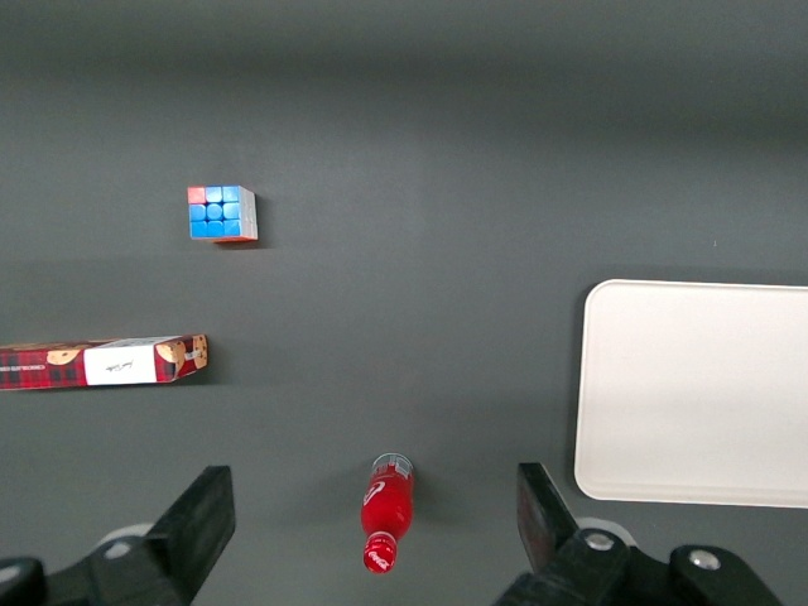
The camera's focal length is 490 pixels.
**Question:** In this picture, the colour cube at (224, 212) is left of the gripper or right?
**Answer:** Left.

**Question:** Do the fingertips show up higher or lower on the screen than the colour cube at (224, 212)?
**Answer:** Lower.

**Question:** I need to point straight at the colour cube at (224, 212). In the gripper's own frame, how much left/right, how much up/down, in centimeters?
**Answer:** 18.3cm to the left, then 9.5cm up.

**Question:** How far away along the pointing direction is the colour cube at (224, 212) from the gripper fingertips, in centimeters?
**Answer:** 38.3cm.

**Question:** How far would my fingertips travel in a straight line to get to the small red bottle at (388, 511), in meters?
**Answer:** 0.316m.

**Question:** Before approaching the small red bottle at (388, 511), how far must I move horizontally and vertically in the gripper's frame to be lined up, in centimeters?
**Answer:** 0.4cm to the left, then 18.0cm down.

